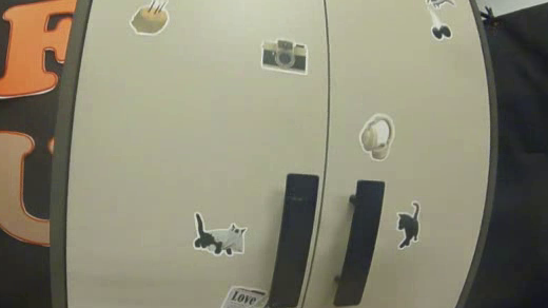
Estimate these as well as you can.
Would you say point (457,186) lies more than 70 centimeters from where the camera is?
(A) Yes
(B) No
B

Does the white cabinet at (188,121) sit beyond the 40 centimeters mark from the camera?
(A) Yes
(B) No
B

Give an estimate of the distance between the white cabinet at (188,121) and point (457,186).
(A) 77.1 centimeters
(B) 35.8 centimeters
B

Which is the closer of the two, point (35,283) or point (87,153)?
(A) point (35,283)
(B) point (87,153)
B

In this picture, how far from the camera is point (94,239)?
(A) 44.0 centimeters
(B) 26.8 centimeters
B

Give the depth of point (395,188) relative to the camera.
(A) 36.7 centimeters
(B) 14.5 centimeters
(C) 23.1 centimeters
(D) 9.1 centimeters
A

